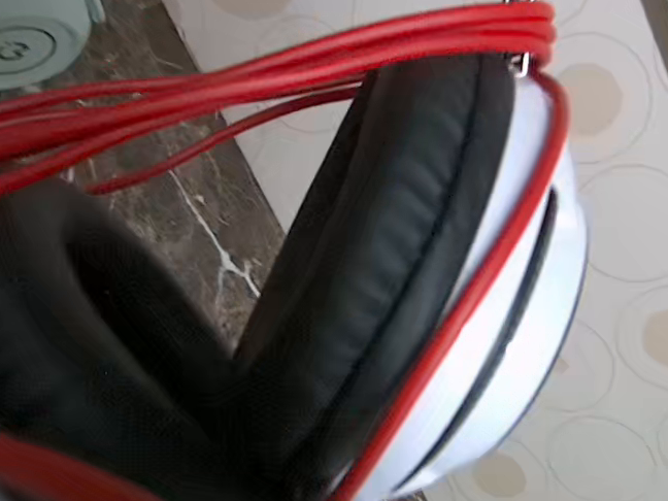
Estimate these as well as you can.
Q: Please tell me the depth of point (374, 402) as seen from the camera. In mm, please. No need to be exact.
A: about 121 mm
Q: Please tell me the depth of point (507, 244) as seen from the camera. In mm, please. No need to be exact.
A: about 119 mm
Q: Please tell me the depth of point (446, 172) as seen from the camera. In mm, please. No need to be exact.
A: about 121 mm
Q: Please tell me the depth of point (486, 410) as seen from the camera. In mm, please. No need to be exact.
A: about 131 mm
